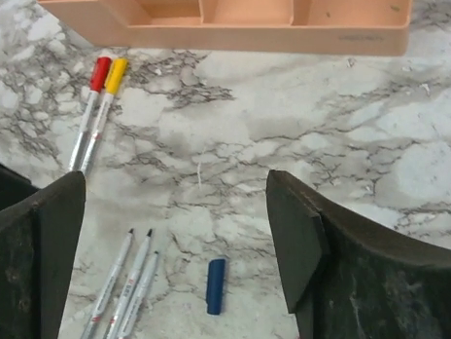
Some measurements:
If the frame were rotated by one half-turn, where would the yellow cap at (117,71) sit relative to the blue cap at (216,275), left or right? Right.
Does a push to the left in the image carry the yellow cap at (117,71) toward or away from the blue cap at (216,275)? Away from.
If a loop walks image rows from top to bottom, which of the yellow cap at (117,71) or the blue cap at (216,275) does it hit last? The blue cap.
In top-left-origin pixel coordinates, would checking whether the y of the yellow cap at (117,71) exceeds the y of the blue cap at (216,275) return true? No.
